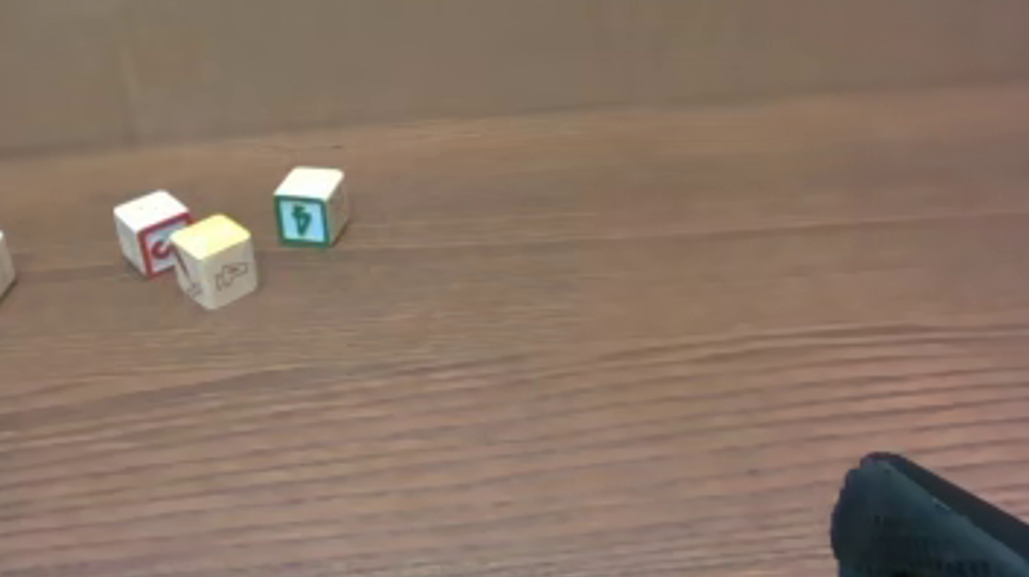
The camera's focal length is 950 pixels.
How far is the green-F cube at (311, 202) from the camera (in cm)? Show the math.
Physical size ≈ 3.9 cm
Edge pixels: (311, 170), (311, 246)
Size in pixels = 246 - 170 = 76 px
Distance from the camera = focal length × physical size / size in pixels = 950 × 3.9 / 76 = 48.8 cm
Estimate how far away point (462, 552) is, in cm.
31.2
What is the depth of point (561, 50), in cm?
62.6
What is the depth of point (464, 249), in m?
0.48
